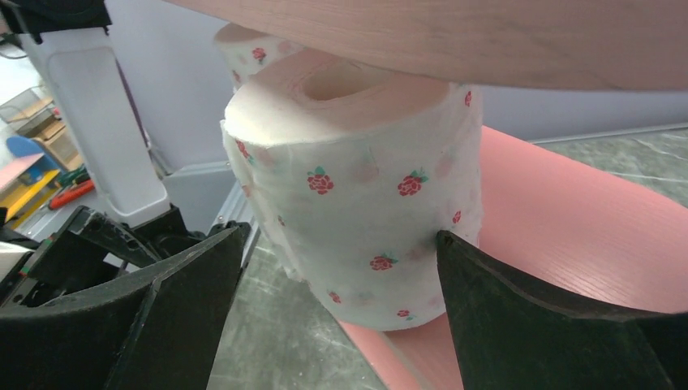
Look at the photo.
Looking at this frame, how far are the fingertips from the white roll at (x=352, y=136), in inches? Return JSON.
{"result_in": 2.3}
